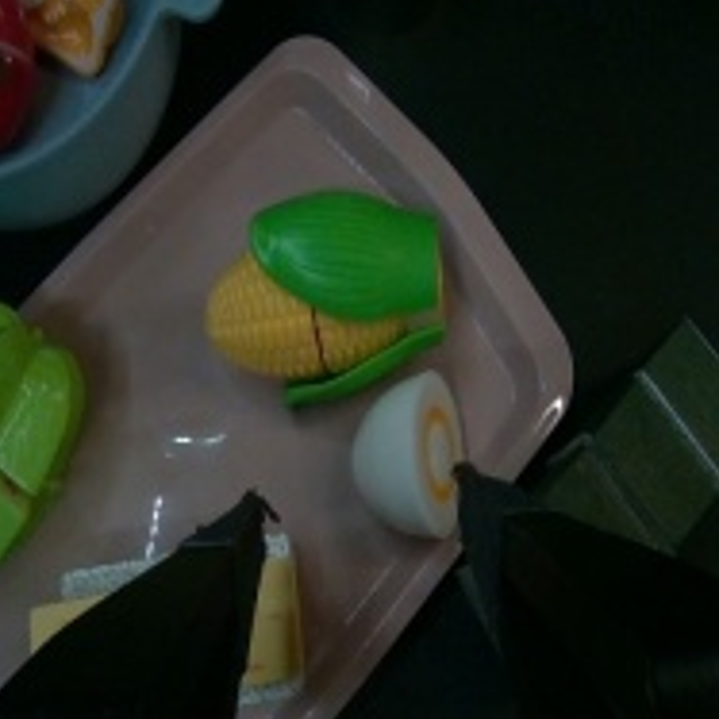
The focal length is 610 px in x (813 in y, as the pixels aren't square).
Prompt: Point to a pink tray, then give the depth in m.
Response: (474,247), 0.22 meters

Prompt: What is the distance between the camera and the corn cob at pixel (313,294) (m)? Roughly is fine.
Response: 0.20 meters.

